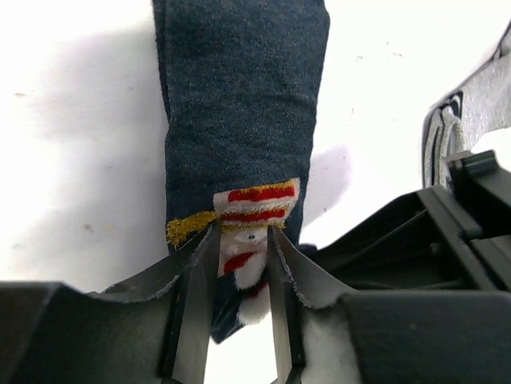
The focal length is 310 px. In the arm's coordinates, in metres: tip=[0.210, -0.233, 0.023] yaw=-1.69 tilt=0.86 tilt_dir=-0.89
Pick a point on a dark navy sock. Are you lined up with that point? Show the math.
Dark navy sock: pixel (239, 104)
Where the gripper would land if lowered vertically: (241, 231)
Error right in the image: about -0.002 m
Error up in the image: about 0.058 m
Image right, in the arm's axes = (cos(yaw), sin(yaw)) = (cos(-1.69), sin(-1.69)) = (-0.119, -0.993)
Image up, in the arm's axes = (-sin(yaw), cos(yaw)) = (0.993, -0.119)
Move = error right * image right + error up * image up = -0.002 * (-0.119, -0.993) + 0.058 * (0.993, -0.119) = (0.058, -0.005) m
New position = tip + move = (0.210, -0.233) + (0.058, -0.005) = (0.268, -0.238) m
Length of the move = sqrt(0.058^2 + (-0.005)^2) = 0.058 m
Lined up (within 0.02 m)? 0.058 >= 0.02, so no
